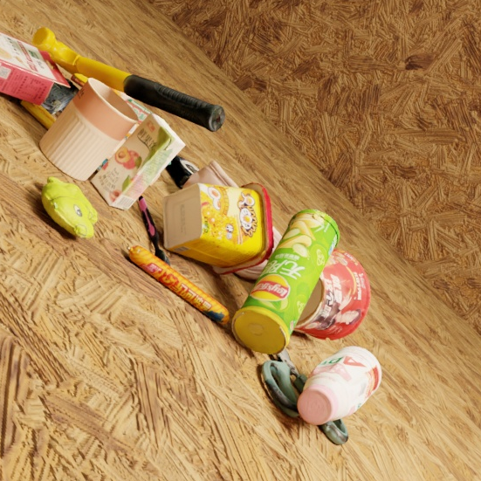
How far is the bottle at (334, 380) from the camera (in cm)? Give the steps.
Edges: (371, 353), (304, 420)
Real span across the view ≈ 11.2 cm
Apparent span = √((371 − 304)² + (420 − 353)²) = 95 px
Focal length ≈ 800 px
Depth = focal length × real span / apparent span = 800 × 11.2 / 95 = 94.3 cm
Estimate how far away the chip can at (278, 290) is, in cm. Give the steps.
Edges: (321, 211), (251, 350)
Real span across the view ≈ 19.8 cm
Apparent span = √((321 − 251)² + (350 − 211)²) = 156 px
Depth = focal length × real span / apparent span = 800 × 19.8 / 156 = 101.5 cm
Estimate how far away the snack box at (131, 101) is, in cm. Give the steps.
Edges: (71, 74), (147, 116)
Real span across the view ≈ 13.3 cm
Apparent span = √((147 − 71)² + (116 − 74)²) = 87 px
Depth = focal length × real span / apparent span = 800 × 13.3 / 87 = 122.3 cm
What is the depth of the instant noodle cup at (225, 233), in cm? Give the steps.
Edges: (163, 227), (273, 227)
Real span across the view ≈ 14.7 cm
Apparent span = 273 − 163 = 110 px
Depth = focal length × real span / apparent span = 800 × 14.7 / 110 = 106.9 cm
